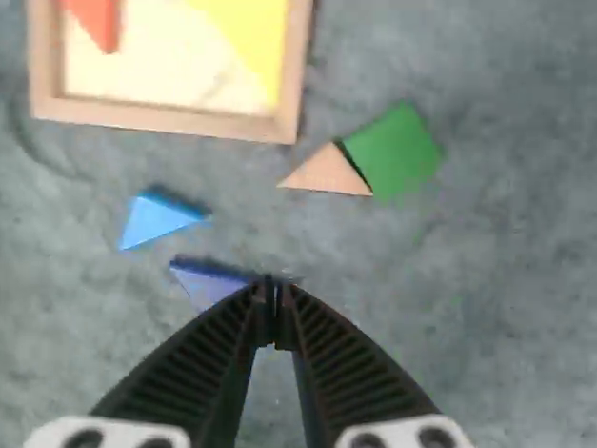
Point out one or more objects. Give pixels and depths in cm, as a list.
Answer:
- green square (392, 151): 20.4 cm
- tan triangle (326, 173): 20.9 cm

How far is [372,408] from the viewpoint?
0.270 feet

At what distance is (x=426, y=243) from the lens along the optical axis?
8.77 inches

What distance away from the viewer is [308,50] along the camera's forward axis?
200 millimetres

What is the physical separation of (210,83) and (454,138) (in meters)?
0.12

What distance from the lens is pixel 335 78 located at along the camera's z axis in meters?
0.20

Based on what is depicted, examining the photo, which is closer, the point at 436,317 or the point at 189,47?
the point at 189,47

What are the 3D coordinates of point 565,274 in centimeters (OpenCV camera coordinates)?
(13.8, 2.6, 22.7)

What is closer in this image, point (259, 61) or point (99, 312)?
point (259, 61)

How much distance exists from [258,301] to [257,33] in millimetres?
130

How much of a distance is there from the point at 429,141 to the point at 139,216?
0.470ft

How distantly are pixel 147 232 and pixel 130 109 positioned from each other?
5.9cm

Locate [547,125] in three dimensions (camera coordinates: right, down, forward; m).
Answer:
(0.118, -0.047, 0.208)

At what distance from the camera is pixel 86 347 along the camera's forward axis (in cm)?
23.7

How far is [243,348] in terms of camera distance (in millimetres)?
102

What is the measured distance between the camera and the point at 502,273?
0.23m

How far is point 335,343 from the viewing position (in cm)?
10.1

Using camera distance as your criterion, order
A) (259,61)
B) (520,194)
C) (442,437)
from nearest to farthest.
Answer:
(442,437), (259,61), (520,194)
